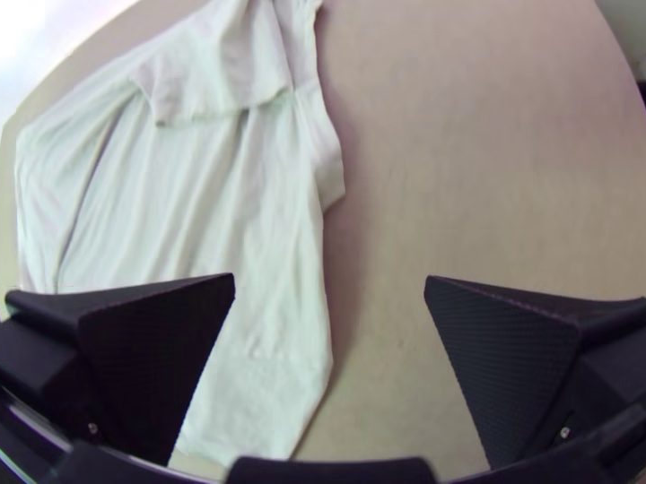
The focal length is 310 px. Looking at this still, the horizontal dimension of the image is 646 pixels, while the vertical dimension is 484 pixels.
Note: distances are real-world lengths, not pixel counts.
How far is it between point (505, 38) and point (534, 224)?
161 mm

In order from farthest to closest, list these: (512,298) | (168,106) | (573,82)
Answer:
(168,106), (573,82), (512,298)

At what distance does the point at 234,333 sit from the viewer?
24.6cm

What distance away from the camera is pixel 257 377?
0.242 meters

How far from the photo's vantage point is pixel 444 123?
204 mm

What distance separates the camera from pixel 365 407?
0.221 meters

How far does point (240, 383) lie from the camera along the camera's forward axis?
247 mm

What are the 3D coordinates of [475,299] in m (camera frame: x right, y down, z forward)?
(0.041, 0.017, 0.076)

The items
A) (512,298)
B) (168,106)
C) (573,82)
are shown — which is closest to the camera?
(512,298)

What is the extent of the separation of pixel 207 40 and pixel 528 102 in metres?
0.312

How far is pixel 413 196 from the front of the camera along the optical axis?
21.1 cm

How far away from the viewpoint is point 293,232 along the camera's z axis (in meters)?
0.232

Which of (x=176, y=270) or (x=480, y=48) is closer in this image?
(x=480, y=48)

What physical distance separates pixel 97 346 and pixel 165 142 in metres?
0.272

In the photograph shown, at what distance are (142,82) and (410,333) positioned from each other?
1.234 feet

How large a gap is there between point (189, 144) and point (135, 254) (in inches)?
4.93

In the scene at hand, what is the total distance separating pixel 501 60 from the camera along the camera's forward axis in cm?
18.9

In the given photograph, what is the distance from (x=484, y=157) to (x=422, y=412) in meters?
0.203

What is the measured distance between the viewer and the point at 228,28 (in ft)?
0.821

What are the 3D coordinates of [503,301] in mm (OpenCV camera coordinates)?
(42, 15, 63)

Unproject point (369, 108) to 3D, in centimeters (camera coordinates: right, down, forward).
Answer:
(3.5, -10.1, 21.7)

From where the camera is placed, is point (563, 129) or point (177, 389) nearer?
point (177, 389)
